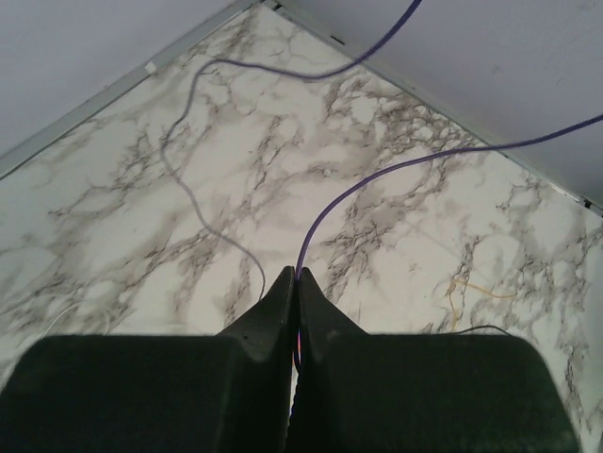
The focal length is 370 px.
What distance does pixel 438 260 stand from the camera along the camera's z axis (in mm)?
462

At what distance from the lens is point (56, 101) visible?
1.526ft

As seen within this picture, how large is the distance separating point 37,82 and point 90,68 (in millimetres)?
71

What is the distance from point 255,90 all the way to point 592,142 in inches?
20.14

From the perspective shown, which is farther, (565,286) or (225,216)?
(565,286)

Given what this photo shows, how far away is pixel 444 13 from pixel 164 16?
413mm

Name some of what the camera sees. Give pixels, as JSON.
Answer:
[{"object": "thin yellowish strand", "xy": [480, 289]}]

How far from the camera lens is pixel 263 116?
1.697 ft

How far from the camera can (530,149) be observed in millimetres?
612

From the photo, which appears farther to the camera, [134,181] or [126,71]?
[126,71]

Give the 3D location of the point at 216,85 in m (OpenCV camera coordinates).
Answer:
(-0.122, -0.204, 0.528)

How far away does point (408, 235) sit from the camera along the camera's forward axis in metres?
0.47

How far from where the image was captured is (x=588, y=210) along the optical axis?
0.54 metres

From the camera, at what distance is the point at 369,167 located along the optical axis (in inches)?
20.02

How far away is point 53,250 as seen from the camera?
1.290 ft

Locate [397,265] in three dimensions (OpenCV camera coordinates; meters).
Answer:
(0.117, 0.046, 0.451)

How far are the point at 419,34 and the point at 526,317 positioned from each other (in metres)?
0.45
